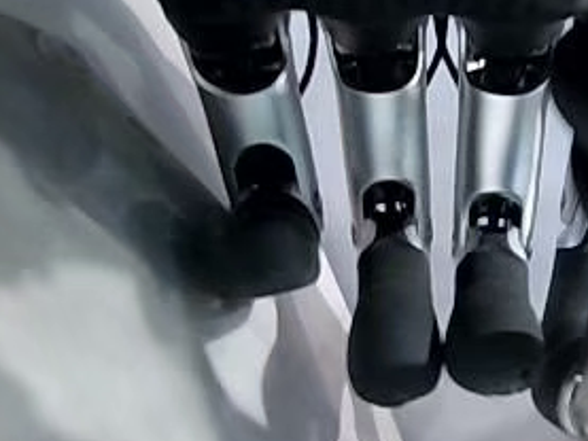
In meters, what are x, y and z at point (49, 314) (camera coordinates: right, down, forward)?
(-0.028, 0.012, 0.086)

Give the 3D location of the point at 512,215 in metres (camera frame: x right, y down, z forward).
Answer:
(0.045, -0.001, 0.132)

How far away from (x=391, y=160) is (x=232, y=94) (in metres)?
0.03

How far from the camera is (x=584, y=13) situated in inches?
2.56

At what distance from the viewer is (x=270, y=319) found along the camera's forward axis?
16.3cm

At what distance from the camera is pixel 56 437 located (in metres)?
0.08

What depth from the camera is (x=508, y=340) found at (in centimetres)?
10.9

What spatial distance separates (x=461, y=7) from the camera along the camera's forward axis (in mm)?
81

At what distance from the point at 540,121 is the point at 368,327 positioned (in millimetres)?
51

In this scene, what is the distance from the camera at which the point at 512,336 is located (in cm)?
10.9

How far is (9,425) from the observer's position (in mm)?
72

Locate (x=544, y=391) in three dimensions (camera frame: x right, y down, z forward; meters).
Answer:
(0.043, 0.030, 0.106)

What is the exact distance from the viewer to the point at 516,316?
4.44 inches

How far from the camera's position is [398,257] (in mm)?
135
